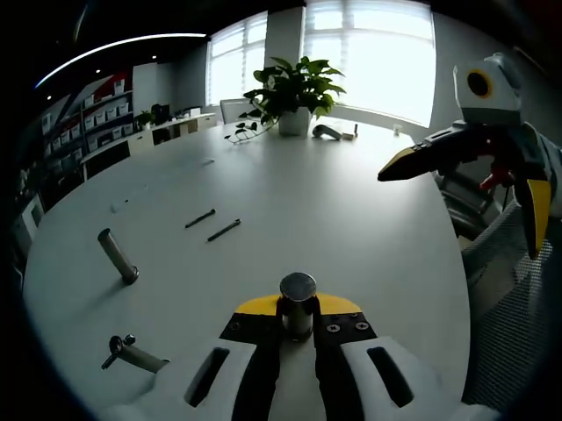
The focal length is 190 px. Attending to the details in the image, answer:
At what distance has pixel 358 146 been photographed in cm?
64.7

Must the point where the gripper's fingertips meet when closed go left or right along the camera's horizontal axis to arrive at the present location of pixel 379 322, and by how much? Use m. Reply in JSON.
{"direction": "right", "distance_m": 0.073}

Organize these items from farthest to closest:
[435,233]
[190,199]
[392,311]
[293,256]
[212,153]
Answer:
[212,153]
[190,199]
[435,233]
[293,256]
[392,311]

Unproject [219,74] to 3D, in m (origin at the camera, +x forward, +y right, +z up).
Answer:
(2.774, -1.514, 2.836)

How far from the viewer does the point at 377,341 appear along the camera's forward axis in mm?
54

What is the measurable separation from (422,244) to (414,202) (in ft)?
0.441

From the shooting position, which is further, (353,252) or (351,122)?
(351,122)

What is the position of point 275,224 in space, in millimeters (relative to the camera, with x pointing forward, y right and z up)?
(241, -25, -15)

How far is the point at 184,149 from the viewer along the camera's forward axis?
57.1 cm

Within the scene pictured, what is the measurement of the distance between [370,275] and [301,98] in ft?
2.110

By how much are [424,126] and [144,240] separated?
2.473 m

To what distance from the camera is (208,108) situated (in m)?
3.283

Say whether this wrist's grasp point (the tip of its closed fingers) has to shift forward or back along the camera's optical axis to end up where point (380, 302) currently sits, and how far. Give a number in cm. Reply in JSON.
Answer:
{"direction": "forward", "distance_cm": 3.4}

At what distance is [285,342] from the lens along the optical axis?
12.0cm

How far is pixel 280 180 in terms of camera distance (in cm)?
35.7

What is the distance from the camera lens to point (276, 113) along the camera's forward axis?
0.607 m

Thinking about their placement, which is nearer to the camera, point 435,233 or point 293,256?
point 293,256

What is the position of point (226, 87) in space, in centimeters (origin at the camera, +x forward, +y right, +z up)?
(285.1, -132.0, 249.0)

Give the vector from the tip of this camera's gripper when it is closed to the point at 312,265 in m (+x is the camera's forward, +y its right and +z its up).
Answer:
(0.073, 0.015, 0.004)

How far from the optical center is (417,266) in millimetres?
185

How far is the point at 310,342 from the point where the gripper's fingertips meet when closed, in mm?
44

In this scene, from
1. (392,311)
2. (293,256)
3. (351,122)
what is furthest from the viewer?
(351,122)

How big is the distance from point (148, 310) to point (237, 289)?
99 mm

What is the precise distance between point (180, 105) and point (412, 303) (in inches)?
224.72

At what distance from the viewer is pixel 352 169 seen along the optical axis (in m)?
0.427

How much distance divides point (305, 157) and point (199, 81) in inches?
176.01

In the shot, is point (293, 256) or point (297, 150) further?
point (297, 150)
